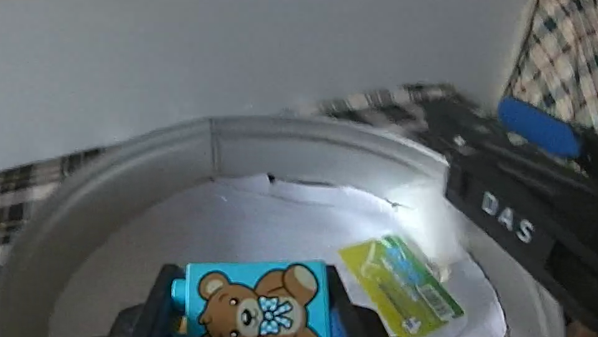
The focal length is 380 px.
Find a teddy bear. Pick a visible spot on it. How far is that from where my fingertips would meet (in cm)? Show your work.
Where the fingertips would meet: pixel (246, 279), depth ≈ 13.1 cm
Teddy bear: pixel (263, 317), depth ≈ 9.6 cm
Ahead = object depth - fingertip depth = 9.6 - 13.1 = -3.5 cm
Right of the fingertips ≈ 0.5 cm
Down from the fingertips ≈ 0.1 cm
Total distance = √(ahead² + right² + down²) = √((-3.5)² + 0.5² + 0.1²) = 3.5 cm
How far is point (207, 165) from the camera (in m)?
0.278
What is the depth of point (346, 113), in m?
0.415
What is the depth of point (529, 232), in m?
0.083
